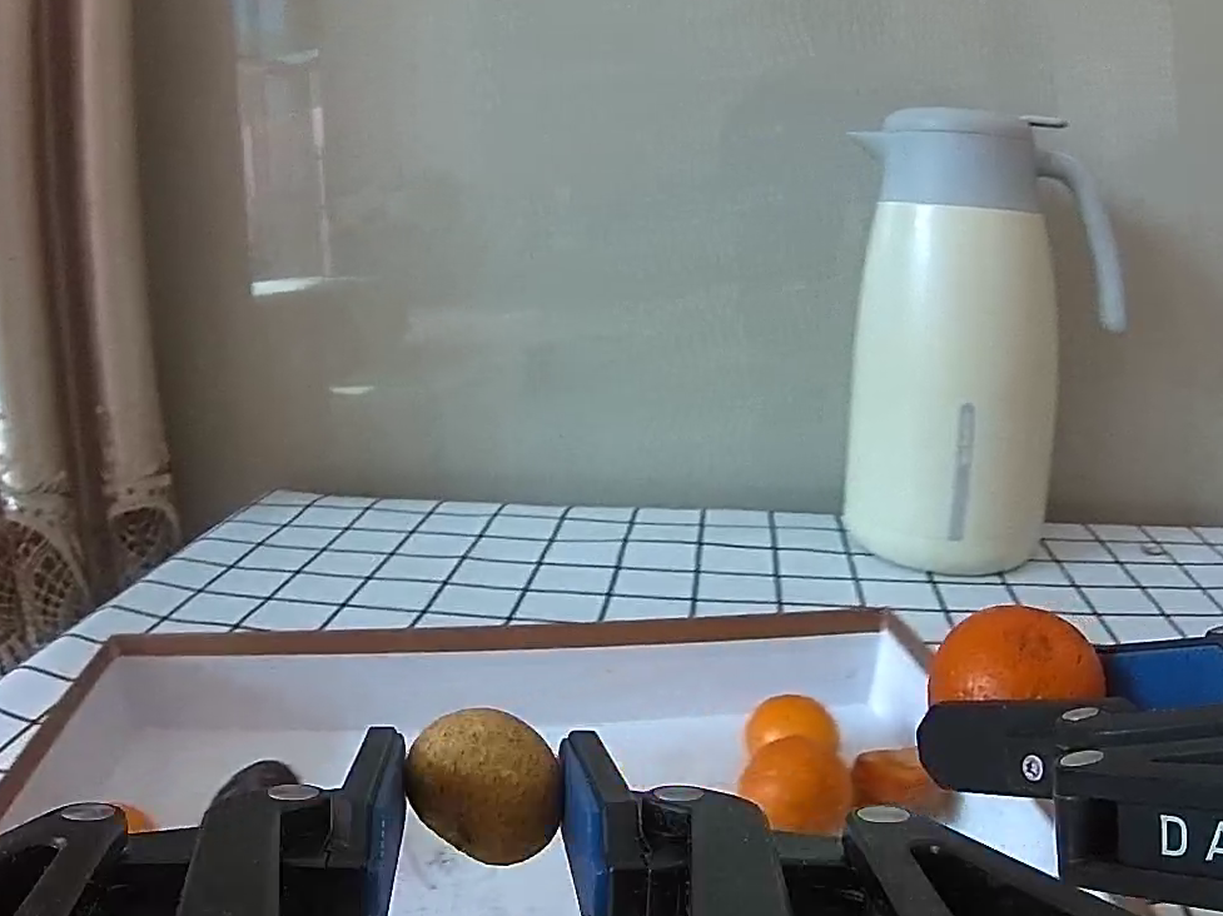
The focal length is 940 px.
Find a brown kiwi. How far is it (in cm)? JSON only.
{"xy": [485, 786], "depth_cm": 13.5}
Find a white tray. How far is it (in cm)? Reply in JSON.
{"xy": [485, 641], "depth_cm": 37.6}
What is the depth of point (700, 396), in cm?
65.0
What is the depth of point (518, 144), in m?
0.630
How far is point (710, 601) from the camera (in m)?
0.504
